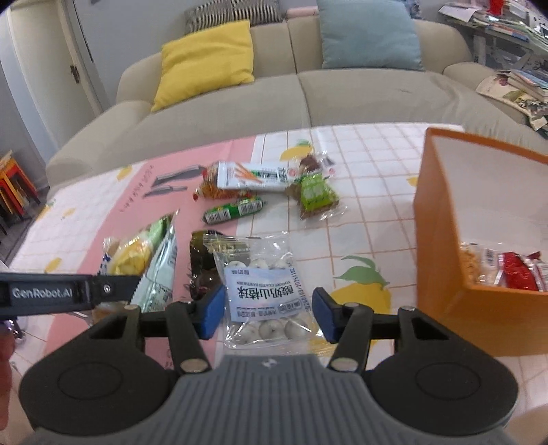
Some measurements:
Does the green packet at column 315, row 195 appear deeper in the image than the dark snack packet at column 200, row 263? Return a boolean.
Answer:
True
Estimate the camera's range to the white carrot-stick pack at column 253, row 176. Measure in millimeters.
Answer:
369 millimeters
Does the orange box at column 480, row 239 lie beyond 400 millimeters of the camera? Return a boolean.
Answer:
False
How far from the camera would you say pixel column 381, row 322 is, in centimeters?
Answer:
8.0 centimeters
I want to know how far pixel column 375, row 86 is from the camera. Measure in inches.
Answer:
25.6 inches
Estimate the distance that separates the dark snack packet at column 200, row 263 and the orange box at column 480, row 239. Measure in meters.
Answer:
0.348 meters
